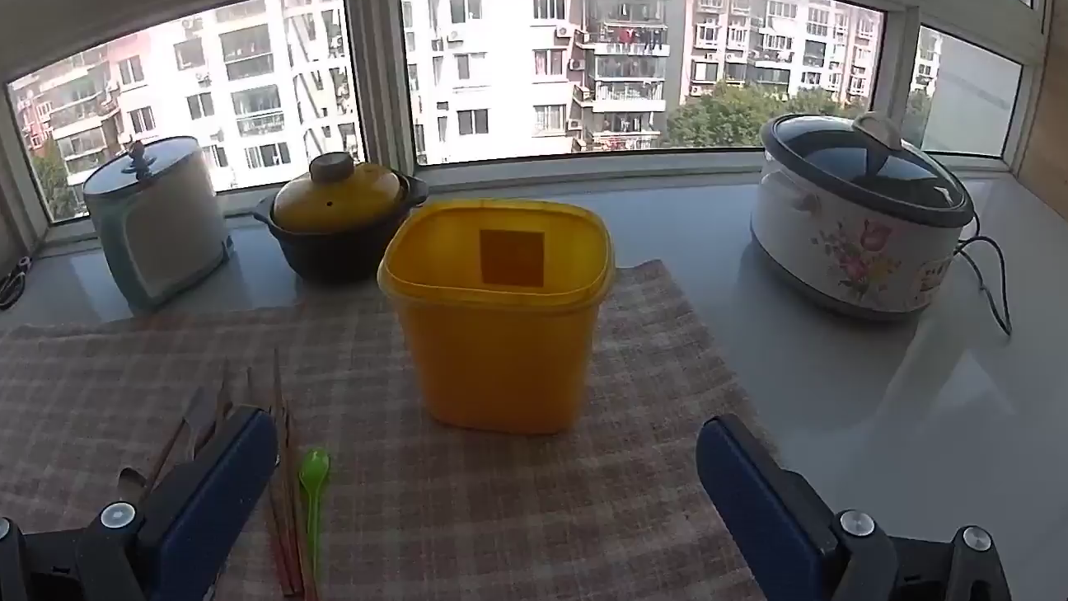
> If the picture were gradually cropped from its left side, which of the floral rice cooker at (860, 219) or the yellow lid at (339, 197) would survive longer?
the floral rice cooker
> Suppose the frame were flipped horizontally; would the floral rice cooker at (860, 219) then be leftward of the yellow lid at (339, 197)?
yes
